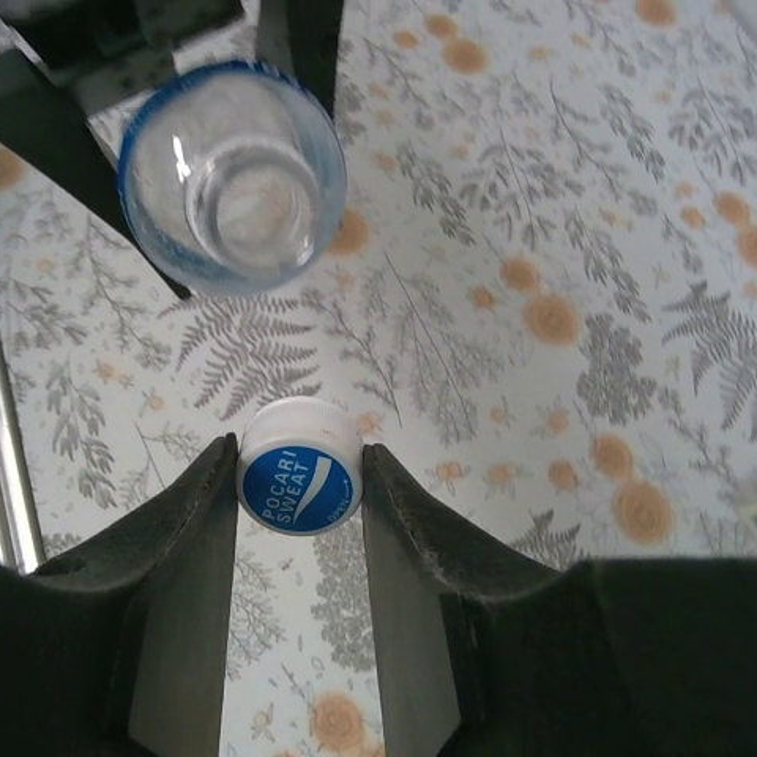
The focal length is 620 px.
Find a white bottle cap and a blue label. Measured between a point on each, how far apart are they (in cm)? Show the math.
White bottle cap: at (300, 450), depth ≈ 13.3 cm
Blue label: at (297, 488), depth ≈ 13.7 cm
Gap across the image ≈ 0.9 cm
Depth gap = 13.7 - 13.3 = 0.4 cm
Straight-line distance = √(gap across the image² + depth gap²) = √(0.9² + 0.4²) = 1.0 cm
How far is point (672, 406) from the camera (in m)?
0.438
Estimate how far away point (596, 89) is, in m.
0.544
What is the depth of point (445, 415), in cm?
42.6
